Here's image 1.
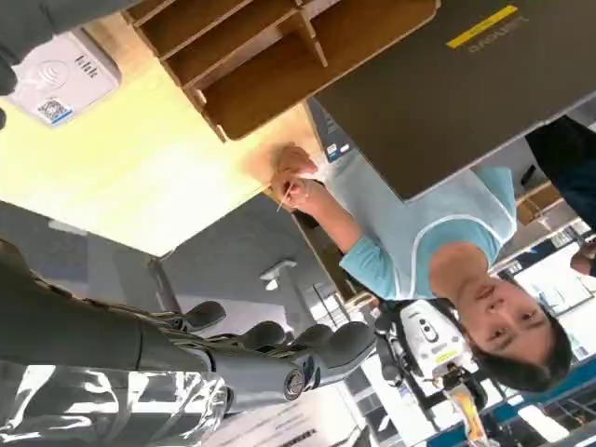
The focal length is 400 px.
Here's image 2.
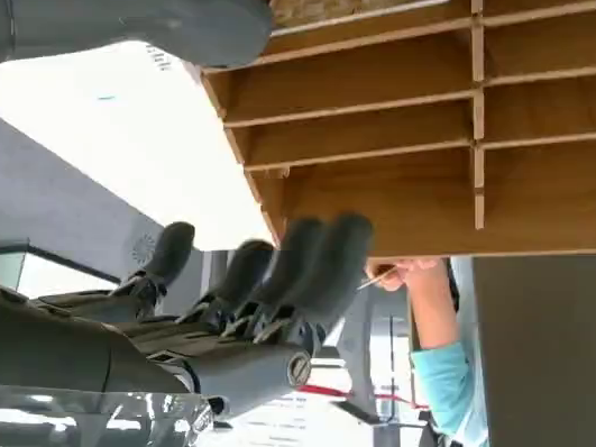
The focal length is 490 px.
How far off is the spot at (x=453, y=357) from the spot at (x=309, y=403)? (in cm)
736.2 centimetres
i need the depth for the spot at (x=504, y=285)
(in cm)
32.3 centimetres
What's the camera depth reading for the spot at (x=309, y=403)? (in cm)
774.5 centimetres
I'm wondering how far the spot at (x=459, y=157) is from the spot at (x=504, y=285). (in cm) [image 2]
11.2 centimetres
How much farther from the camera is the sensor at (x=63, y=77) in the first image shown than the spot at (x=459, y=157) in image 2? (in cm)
6.2 centimetres
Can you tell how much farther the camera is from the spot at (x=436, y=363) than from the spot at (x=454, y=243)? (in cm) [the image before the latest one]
121.0 centimetres
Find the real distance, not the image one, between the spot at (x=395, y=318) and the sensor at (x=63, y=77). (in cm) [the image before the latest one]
218.5 centimetres
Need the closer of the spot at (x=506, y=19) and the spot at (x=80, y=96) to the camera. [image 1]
the spot at (x=80, y=96)
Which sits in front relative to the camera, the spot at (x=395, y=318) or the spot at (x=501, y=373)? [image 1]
the spot at (x=501, y=373)
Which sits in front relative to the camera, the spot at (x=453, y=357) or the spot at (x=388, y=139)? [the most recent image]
the spot at (x=388, y=139)
